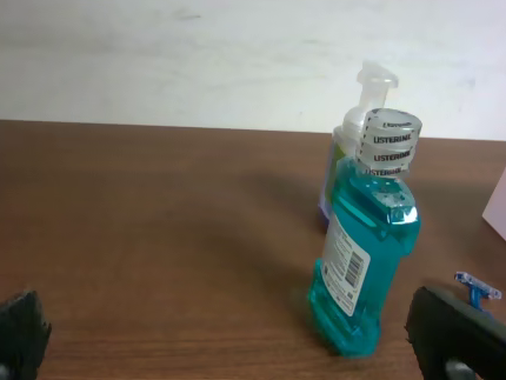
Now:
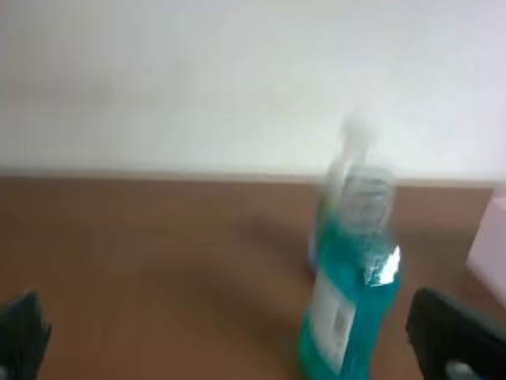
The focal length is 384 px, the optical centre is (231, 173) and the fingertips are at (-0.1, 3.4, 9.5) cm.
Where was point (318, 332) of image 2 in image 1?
[330, 281]
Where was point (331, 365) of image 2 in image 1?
[342, 313]
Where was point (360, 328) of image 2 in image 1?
[375, 275]
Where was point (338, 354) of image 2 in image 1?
[350, 302]
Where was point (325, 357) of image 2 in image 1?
[336, 305]
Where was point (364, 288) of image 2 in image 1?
[384, 231]
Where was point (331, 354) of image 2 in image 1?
[343, 302]
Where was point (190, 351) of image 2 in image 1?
[198, 300]
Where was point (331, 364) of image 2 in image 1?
[342, 311]
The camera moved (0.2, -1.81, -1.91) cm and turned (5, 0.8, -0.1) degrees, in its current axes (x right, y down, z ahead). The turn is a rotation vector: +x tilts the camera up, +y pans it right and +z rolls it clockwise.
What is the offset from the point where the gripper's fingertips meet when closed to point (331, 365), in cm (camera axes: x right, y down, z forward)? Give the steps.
Same point in image 1: (342, 313)
Lens distortion: small, but the shift is too small to rely on once the turn is undone
Depth by eye ≈ 26.8 cm
Right of the camera = (x - centre x) · depth / focal length = (331 - 231) · 26.8 / 384 = 7.0 cm
Down from the camera = (y - centre y) · depth / focal length = (365 - 173) · 26.8 / 384 = 13.4 cm
From the fingertips = (right, down, depth) - fingertips = (7.0, 13.4, 26.8) - (-0.1, 3.4, 9.5) = (7.1, 10.0, 17.3) cm
If I closed now, would that point be between the fingertips? no
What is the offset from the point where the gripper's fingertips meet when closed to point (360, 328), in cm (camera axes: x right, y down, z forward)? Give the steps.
Same point in image 1: (375, 275)
Lens distortion: small
Without the rotation = (375, 275) rotated by (-5, -0.8, 0.1) degrees = (373, 311)
Shift in y = 311 - 328 = -17 px
Pixels from centre = 311 - 173 = 138 px
Depth = (focal length · move down - pixels from centre · move ahead) / shift = (384 · (-1.81) - 138 · (-1.91)) / (-17) = (-695.04 - (-263.58)) / (-17) = -431.46 / (-17) = 25.4 cm
Right of the camera ≈ 8.6 cm
Down from the camera ≈ 10.4 cm
From the fingertips = (right, down, depth) - fingertips = (8.6, 10.4, 25.4) - (-0.1, 3.4, 9.5) = (8.7, 7.0, 15.9) cm
If I closed now, would that point be between the fingertips? no
